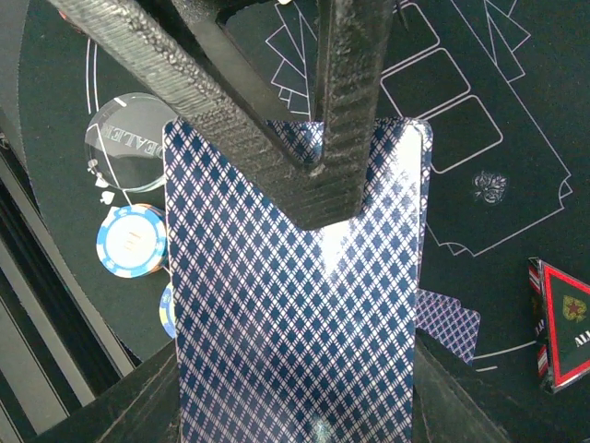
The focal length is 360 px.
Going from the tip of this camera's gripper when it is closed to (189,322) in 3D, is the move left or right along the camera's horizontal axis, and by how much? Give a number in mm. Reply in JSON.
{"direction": "left", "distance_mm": 24}

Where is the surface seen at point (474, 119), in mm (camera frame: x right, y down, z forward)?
(108, -61, 212)

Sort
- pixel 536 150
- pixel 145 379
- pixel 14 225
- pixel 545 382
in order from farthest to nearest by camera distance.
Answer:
pixel 14 225, pixel 536 150, pixel 545 382, pixel 145 379

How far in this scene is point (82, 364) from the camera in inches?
8.30

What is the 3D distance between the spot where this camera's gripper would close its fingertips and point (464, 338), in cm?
13.1

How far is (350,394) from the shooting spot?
81mm

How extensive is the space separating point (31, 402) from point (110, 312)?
0.224 ft

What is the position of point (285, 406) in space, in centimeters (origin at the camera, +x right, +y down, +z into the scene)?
(-0.1, 4.3, 8.3)

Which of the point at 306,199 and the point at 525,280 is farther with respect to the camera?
the point at 525,280

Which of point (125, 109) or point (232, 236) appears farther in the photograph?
point (125, 109)

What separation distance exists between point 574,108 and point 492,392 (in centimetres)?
22.0

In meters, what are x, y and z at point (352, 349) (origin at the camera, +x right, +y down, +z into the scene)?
(0.014, 0.028, 0.080)

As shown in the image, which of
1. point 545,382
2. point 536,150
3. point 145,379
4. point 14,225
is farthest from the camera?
point 14,225

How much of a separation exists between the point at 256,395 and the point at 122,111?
19.9 cm

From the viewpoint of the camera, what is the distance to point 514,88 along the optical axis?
0.698 feet

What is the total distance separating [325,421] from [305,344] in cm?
2.0

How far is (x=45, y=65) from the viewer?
234 millimetres

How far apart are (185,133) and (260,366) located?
54 millimetres

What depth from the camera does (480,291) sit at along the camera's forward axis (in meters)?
0.20

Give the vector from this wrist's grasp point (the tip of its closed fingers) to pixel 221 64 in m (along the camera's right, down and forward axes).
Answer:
(-0.026, -0.086, 0.024)

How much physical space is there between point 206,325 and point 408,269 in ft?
0.15

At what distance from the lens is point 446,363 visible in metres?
0.07

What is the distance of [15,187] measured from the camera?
24.3cm

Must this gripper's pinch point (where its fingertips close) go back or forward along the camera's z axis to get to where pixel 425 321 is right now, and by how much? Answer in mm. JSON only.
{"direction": "forward", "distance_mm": 98}

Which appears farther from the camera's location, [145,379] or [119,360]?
[119,360]

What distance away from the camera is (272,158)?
0.234 ft

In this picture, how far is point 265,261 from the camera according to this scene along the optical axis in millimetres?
79
